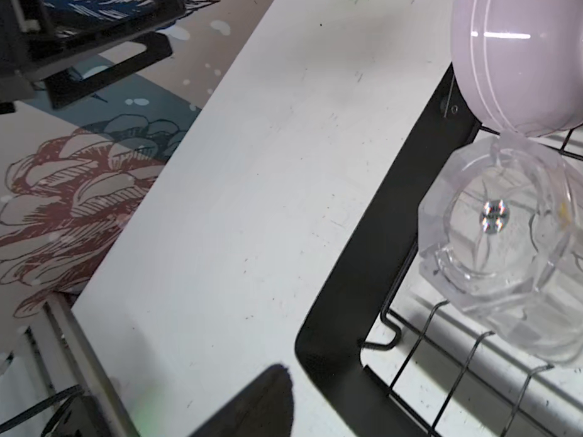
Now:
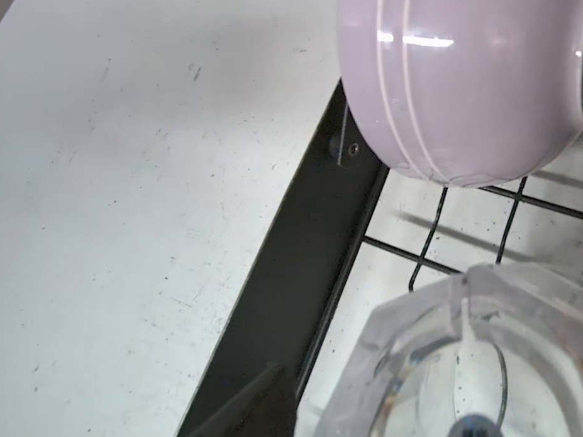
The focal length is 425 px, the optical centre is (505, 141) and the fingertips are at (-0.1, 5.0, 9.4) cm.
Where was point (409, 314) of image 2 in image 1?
[468, 158]
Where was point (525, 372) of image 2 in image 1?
[521, 177]
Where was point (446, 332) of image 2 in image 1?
[487, 163]
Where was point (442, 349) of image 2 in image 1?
[484, 172]
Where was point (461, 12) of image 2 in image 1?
[519, 16]
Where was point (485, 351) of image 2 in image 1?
[504, 170]
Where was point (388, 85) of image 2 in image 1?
[476, 64]
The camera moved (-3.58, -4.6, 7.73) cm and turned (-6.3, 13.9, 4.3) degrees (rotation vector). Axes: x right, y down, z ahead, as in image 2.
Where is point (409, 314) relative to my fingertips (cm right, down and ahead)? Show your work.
Same point in image 1: (468, 158)
Lens distortion: small
Corrected for the turn = (468, 158) rotated by (6.3, -13.9, -4.3) degrees = (359, 118)
Disparity in y = 118 - 314 = -196 px
Pixels from centre = 118 - 141 = -23 px
Depth = (focal length * move down - pixels from centre * move ahead) / disparity = (425 * (-4.6) - (-23) * 7.73) / (-196) = (-1955 - (-177.79)) / (-196) = -1777.21 / (-196) = 9.1 cm
Right of the camera ≈ -2.0 cm
Down from the camera ≈ 3.4 cm
From the fingertips = (right, down, depth) - fingertips = (-2.0, 3.4, 9.1) - (-0.1, 5.0, 9.4) = (-1.9, -1.6, -0.3) cm
Would closing now pinch that exact spot? maybe
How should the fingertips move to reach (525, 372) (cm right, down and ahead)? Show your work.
Same point in image 1: (521, 177)
Lens distortion: small
Corrected for the turn = (521, 177) rotated by (6.3, -13.9, -4.3) degrees = (418, 133)
Disparity in y = 133 - 372 = -239 px
Pixels from centre = 133 - 141 = -8 px
Depth = (focal length * move down - pixels from centre * move ahead) / disparity = (425 * (-4.6) - (-8) * 7.73) / (-239) = (-1955 - (-61.84)) / (-239) = -1893.16 / (-239) = 7.9 cm
Right of the camera ≈ 0.4 cm
Down from the camera ≈ 4.0 cm
From the fingertips = (right, down, depth) - fingertips = (0.4, 4.0, 7.9) - (-0.1, 5.0, 9.4) = (0.5, -1.0, -1.5) cm
Would closing now pinch that exact spot? maybe
